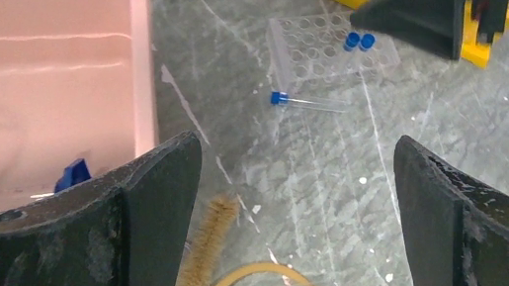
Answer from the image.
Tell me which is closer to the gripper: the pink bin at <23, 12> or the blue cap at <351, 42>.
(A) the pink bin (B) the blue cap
(B)
